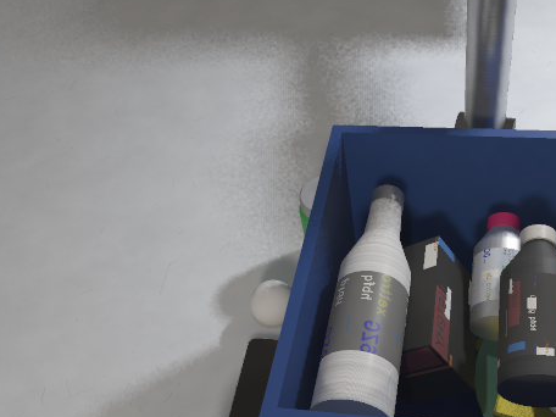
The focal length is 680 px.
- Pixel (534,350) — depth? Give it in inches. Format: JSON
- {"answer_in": 18.2}
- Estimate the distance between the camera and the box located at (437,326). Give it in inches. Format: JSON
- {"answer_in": 21.0}
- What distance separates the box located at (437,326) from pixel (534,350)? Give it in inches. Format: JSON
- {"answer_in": 3.5}
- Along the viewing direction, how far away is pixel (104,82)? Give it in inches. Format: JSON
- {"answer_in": 45.4}
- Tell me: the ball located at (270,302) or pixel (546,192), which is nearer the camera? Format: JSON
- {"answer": "pixel (546,192)"}
